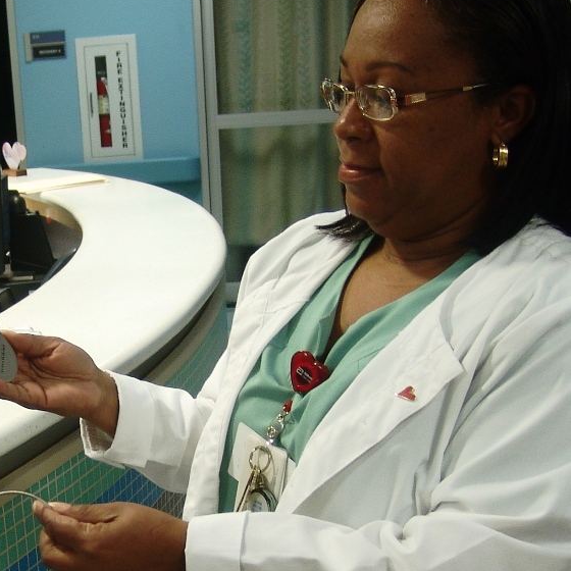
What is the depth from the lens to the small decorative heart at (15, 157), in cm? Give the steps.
Edge pixels: (14, 142), (14, 170)
Real size across the view ≈ 14.1 cm
Apparent size = 170 − 142 = 28 px
Focal length ≈ 870 px
Distance = focal length × real size / apparent size = 870 × 14.1 / 28 = 438.1 cm
